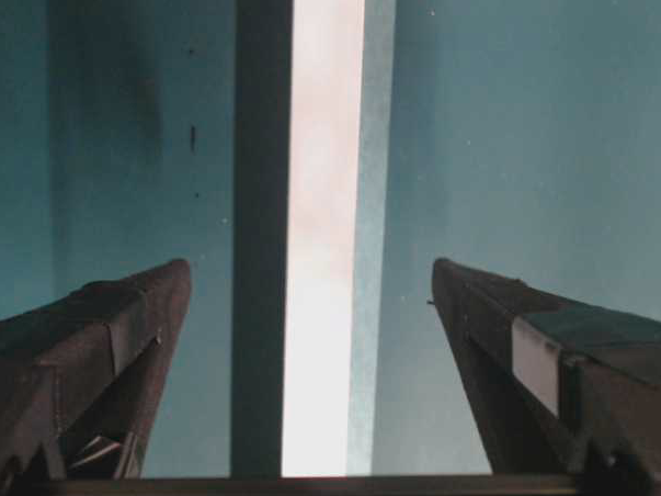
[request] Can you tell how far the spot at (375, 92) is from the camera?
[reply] Looks like 0.190 meters.
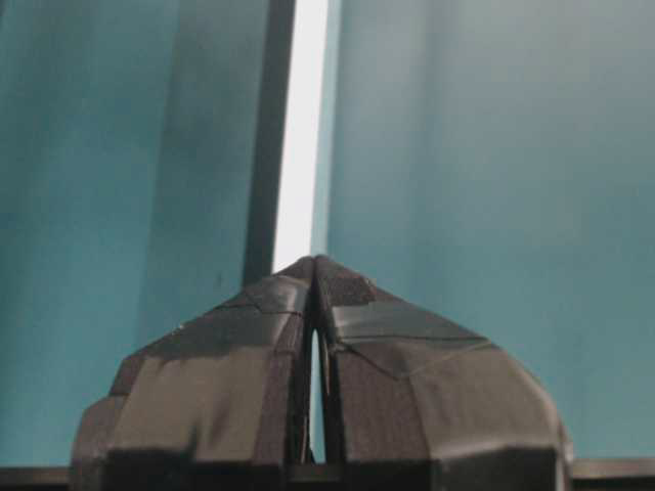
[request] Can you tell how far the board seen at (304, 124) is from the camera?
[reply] Looks like 0.353 meters.
